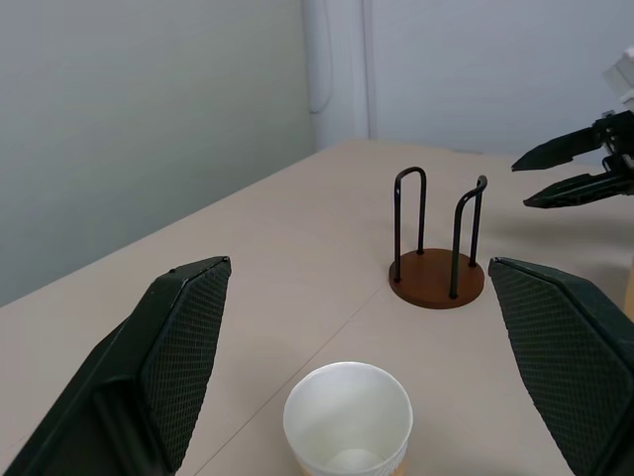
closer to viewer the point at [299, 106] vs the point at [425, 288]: The point at [425, 288]
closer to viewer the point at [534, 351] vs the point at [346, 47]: The point at [534, 351]
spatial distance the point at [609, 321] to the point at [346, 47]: 100 cm
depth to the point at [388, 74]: 91 cm
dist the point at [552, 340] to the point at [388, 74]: 94 cm
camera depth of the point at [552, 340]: 8 cm
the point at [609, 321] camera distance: 6 cm
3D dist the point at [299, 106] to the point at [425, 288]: 77 cm
